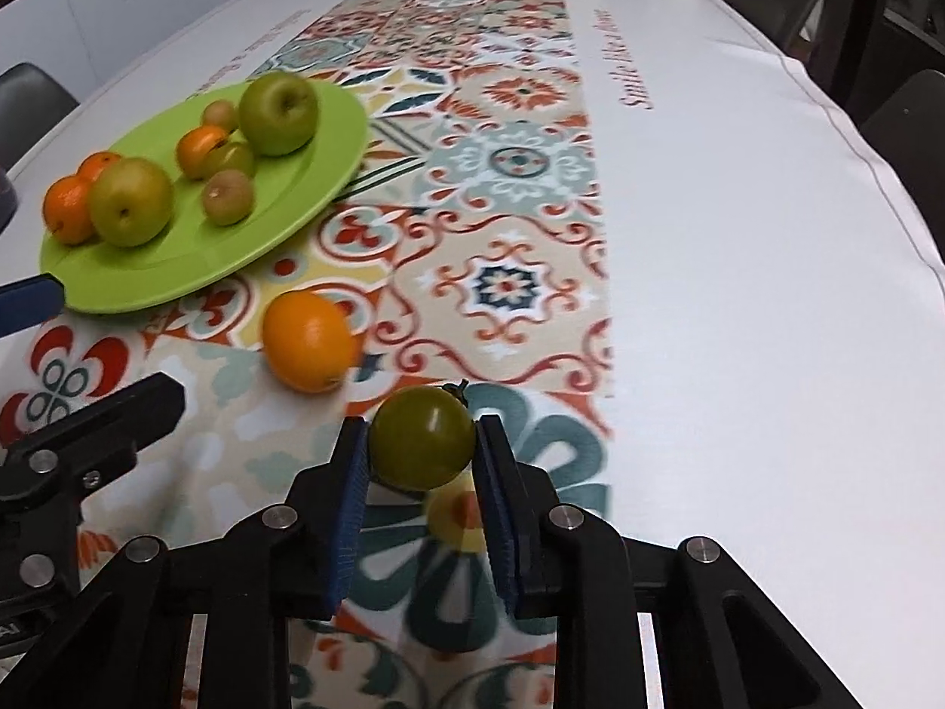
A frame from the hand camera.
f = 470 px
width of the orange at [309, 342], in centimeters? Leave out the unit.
3.6

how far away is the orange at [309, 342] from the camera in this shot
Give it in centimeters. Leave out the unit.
15.1

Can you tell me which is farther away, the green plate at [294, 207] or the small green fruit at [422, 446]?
green plate

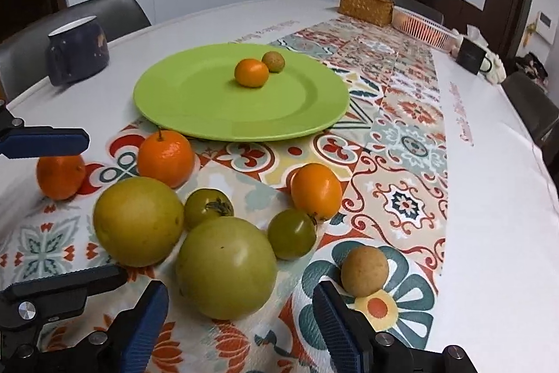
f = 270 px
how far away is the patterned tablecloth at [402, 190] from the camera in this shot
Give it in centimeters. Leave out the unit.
19.5

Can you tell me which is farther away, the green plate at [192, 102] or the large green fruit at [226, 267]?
green plate

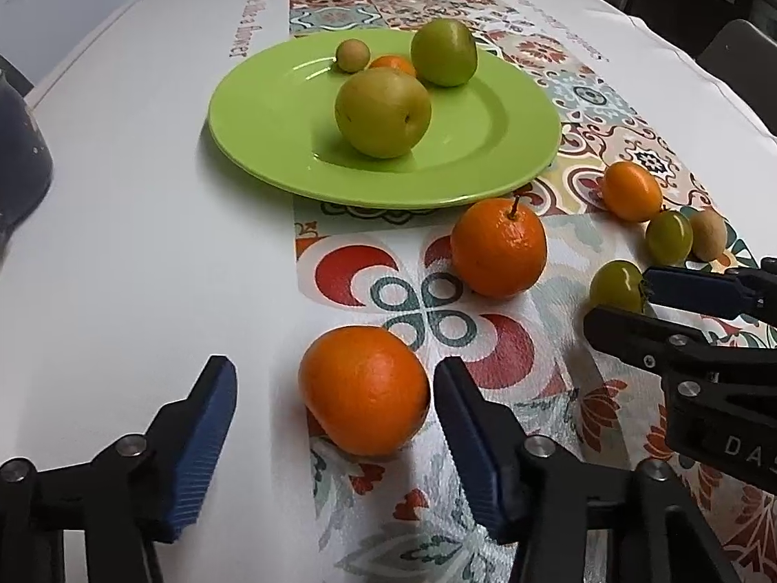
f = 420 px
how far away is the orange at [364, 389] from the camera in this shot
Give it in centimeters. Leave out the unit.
11.1

